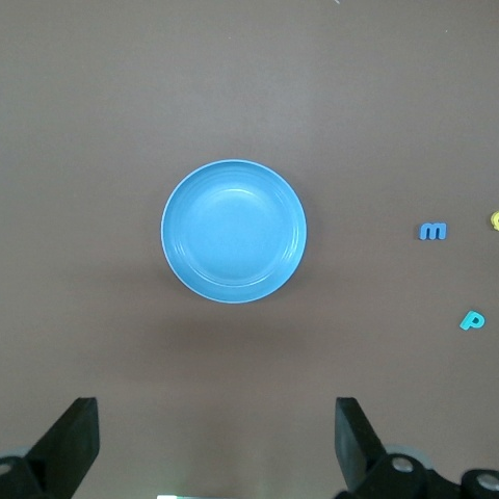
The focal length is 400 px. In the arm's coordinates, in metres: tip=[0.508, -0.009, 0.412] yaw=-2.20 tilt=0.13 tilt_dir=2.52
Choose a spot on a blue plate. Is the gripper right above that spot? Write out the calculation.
Blue plate: pixel (234, 228)
Spot straight below the gripper: (235, 235)
Error right in the picture ≈ -0.001 m
Error up in the picture ≈ 0.010 m
Picture right, in the arm's axes = (cos(yaw), sin(yaw)) = (cos(-2.20), sin(-2.20)) = (-0.589, -0.808)
Picture up, in the arm's axes = (-sin(yaw), cos(yaw)) = (0.808, -0.589)
Move = error right · picture right + error up · picture up = -0.001 · (-0.589, -0.808) + 0.010 · (0.808, -0.589) = (0.009, -0.005) m
Target = tip + move = (0.508, -0.009) + (0.009, -0.005) = (0.517, -0.014) m
Distance to move = √(0.009² + (-0.005)²) = 0.010 m
Lined up (within 0.02 m)? 0.010 < 0.02, so yes
